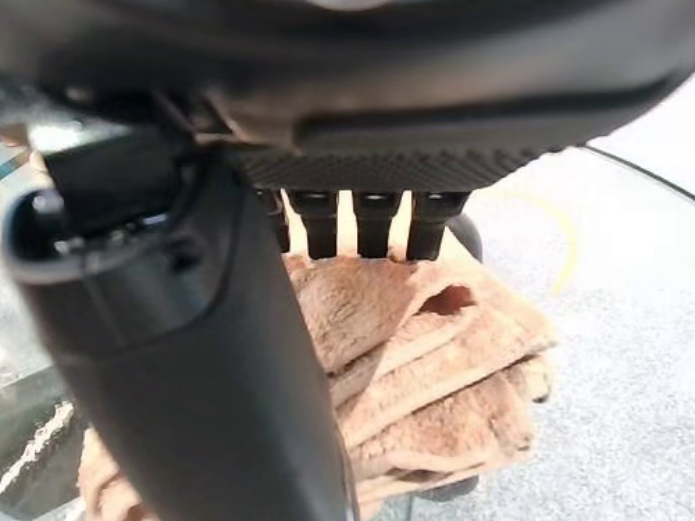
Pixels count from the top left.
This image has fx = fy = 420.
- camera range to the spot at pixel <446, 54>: 5.2 cm
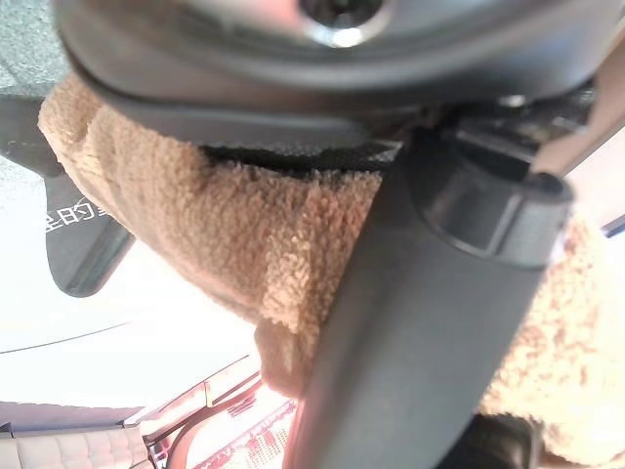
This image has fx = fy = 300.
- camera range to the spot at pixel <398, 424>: 7.1 cm
